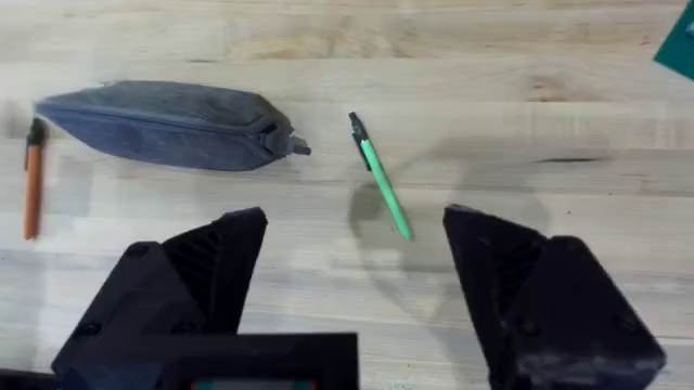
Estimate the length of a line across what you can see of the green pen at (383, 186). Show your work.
Real size ≈ 14.6 cm
Edges: (350, 114), (408, 240)
Size in pixels = √((408 - 350)² + (240 - 114)²) = 139 px
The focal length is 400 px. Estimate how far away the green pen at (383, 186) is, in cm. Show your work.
Depth = focal length × real size / size in pixels = 400 × 14.6 / 139 = 42.0 cm
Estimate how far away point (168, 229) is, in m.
0.459
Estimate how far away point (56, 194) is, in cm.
47.7
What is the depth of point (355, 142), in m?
0.425
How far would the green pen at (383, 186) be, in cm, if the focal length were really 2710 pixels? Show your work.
Depth = focal length × real size / size in pixels = 2710 × 14.6 / 139 = 284.6 cm
